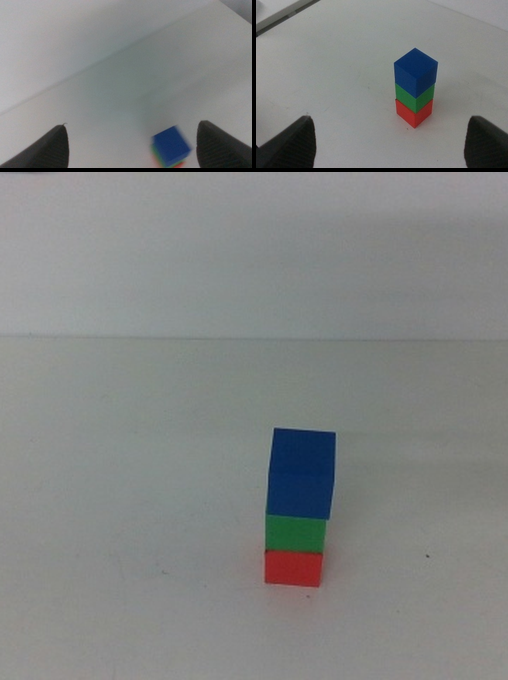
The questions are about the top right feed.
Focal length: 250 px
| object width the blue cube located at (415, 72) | 7 cm. |
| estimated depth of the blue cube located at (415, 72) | 38 cm. |
